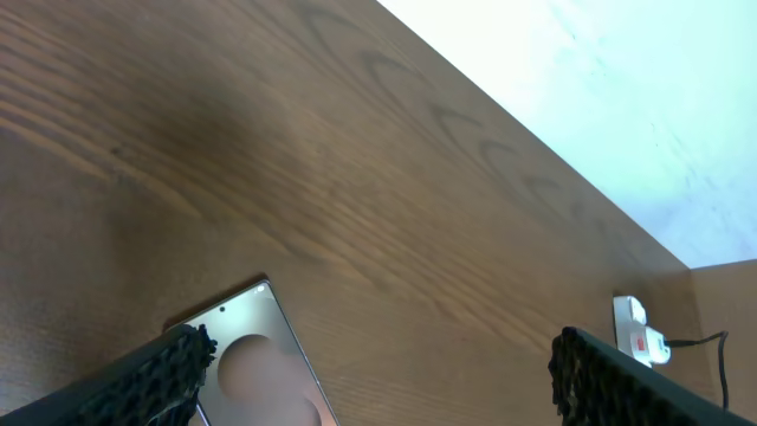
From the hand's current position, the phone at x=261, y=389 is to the left.
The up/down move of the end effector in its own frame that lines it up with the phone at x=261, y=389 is 155 mm down.
